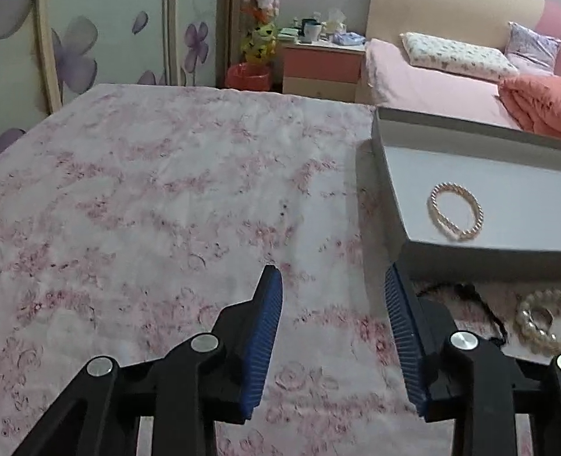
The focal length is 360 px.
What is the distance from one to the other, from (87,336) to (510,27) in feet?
8.099

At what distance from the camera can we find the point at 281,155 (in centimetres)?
33.0

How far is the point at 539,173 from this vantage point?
12.89 inches

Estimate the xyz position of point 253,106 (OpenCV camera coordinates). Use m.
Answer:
(-0.035, -0.144, 0.415)

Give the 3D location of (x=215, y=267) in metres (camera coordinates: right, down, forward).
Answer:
(-0.042, 0.025, 0.226)

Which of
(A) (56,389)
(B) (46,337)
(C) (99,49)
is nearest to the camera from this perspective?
(A) (56,389)

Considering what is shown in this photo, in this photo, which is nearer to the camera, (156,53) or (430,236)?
(430,236)

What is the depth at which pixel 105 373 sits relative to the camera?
72 millimetres

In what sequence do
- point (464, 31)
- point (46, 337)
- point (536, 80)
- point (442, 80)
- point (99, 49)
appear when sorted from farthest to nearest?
point (464, 31)
point (442, 80)
point (536, 80)
point (99, 49)
point (46, 337)

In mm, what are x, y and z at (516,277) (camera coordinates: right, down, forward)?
(160, 39, 209)

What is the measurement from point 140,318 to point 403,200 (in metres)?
0.217

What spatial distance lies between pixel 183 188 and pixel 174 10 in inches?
53.83

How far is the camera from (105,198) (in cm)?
27.1

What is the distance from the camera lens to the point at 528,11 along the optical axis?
1.561m

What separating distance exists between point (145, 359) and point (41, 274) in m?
0.104

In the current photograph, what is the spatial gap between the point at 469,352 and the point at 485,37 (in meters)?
2.394

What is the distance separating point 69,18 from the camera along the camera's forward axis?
73.7 centimetres

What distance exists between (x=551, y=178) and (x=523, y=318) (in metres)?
0.235

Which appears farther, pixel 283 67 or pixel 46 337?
pixel 283 67

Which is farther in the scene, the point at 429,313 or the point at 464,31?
the point at 464,31

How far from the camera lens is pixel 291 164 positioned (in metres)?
0.320

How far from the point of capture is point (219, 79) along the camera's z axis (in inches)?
82.00

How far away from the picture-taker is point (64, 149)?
12.92 inches
